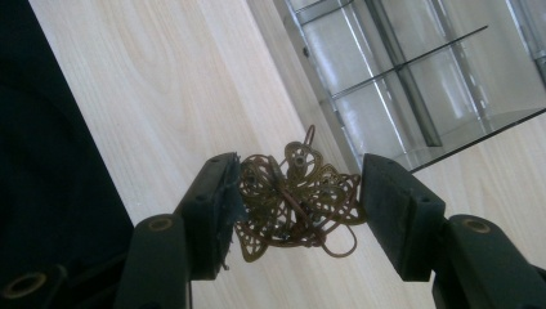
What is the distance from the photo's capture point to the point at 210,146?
0.21 metres

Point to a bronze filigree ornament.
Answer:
[292, 193]

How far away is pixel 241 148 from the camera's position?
0.681ft

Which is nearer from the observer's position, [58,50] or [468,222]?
[468,222]

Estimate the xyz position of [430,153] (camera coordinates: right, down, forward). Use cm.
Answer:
(12.0, 0.0, 21.1)

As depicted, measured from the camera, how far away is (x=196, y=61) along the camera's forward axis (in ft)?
0.67

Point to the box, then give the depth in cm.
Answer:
(412, 71), 20.7 cm

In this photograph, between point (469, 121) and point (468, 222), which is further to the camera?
point (469, 121)

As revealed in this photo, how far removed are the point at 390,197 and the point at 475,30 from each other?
19.7 centimetres

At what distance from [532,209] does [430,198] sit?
0.717 ft

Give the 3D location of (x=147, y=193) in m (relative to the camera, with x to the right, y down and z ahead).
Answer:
(-0.093, 0.029, 0.208)

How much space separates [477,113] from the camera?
21.0 centimetres

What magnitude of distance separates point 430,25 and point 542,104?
106mm

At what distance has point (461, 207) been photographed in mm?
214

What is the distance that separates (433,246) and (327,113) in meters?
0.15

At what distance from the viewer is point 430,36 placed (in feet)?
0.68

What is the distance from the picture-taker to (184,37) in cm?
20.3

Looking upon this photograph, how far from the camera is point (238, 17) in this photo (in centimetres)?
20.3
